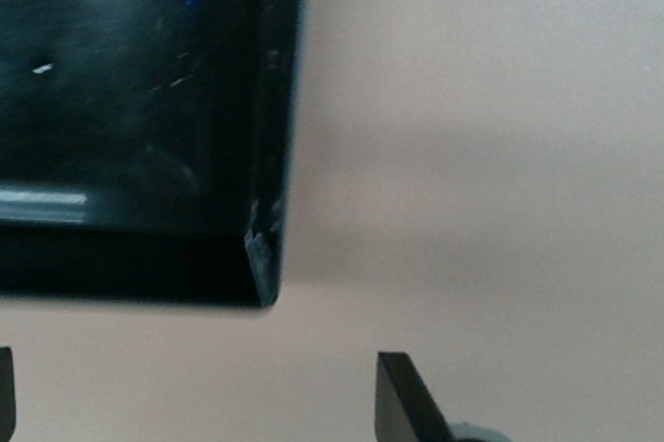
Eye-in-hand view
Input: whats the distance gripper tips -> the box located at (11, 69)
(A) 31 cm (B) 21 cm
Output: (A)
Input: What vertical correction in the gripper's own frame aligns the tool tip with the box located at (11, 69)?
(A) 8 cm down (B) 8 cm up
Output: (B)
